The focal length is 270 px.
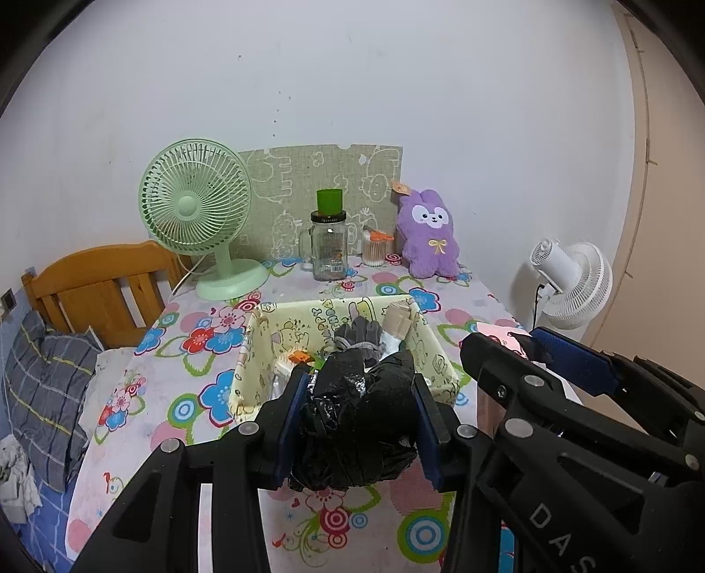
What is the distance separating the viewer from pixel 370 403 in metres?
0.09

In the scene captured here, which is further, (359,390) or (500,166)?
(500,166)

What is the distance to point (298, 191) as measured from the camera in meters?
0.59

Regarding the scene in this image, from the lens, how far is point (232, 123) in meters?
0.47

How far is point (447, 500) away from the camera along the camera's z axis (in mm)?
204

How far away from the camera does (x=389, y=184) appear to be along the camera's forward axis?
612 millimetres

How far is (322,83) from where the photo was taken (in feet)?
1.49

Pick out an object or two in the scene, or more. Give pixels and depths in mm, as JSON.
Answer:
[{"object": "yellow fabric bin", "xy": [434, 352], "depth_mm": 259}, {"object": "crumpled black plastic bag", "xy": [358, 423], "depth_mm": 86}, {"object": "floral tablecloth", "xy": [145, 396], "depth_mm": 288}, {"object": "grey glove", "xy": [359, 337], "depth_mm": 303}]

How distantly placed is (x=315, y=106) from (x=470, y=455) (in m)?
0.66

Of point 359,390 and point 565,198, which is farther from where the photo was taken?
point 565,198

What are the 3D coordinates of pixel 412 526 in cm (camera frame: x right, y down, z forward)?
(5.2, 20.0, 18.5)

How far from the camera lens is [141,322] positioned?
688mm

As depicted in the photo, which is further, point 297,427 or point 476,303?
point 476,303

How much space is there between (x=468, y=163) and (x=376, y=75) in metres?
0.33

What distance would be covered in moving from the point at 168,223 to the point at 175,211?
0.03 m

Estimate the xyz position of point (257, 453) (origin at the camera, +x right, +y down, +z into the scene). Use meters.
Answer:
(-0.029, 0.043, 0.069)

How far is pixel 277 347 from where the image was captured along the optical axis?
1.114 feet

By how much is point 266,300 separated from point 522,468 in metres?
0.51
